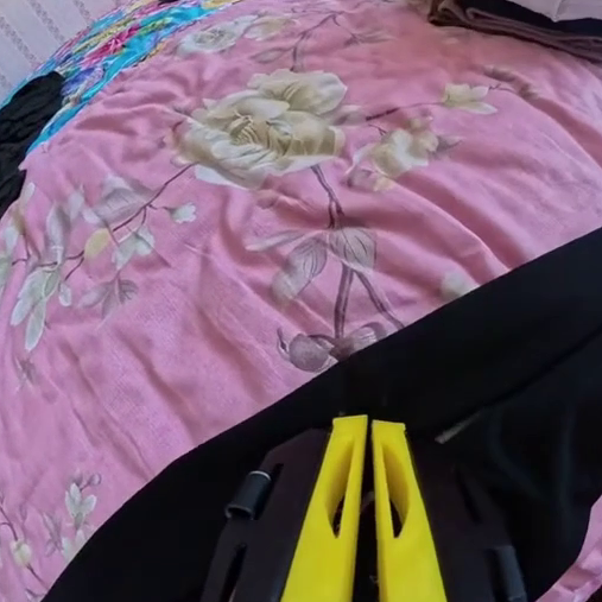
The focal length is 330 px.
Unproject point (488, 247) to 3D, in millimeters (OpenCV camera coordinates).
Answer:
(136, -48, 232)

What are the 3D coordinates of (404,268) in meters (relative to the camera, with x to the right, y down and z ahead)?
(0.073, -0.026, 0.242)

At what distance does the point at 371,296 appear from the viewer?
0.785 feet

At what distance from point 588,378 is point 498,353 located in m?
0.065

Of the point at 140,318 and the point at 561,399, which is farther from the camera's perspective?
the point at 140,318

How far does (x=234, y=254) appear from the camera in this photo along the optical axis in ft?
0.949

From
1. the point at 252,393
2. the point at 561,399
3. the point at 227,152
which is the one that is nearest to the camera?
the point at 561,399

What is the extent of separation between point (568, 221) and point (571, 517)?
0.232 metres

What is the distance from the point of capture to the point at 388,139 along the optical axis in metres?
0.299

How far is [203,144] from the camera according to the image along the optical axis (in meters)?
0.373

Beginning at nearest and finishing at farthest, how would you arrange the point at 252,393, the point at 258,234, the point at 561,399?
the point at 561,399 < the point at 252,393 < the point at 258,234

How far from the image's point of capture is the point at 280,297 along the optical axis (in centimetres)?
25.4

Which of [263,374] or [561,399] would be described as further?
[263,374]

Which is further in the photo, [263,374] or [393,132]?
[393,132]

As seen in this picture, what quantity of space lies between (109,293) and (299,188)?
7.91 inches

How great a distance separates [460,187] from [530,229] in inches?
2.59

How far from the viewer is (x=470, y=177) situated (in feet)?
0.851

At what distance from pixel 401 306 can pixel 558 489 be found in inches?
6.33

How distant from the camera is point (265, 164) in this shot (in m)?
0.332

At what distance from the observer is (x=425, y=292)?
232 millimetres

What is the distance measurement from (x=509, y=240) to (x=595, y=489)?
0.193 meters

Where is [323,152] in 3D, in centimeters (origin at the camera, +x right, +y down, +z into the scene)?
(1.6, -14.2, 31.5)

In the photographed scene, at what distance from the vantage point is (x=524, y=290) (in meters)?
0.191
